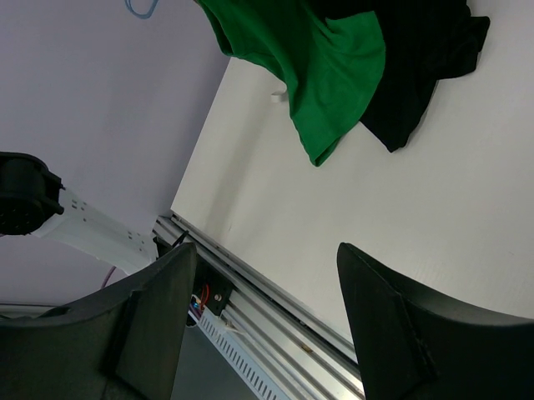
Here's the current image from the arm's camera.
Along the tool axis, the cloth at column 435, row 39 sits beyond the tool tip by 35 centimeters.
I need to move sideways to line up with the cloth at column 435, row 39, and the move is 22 centimeters to the right.
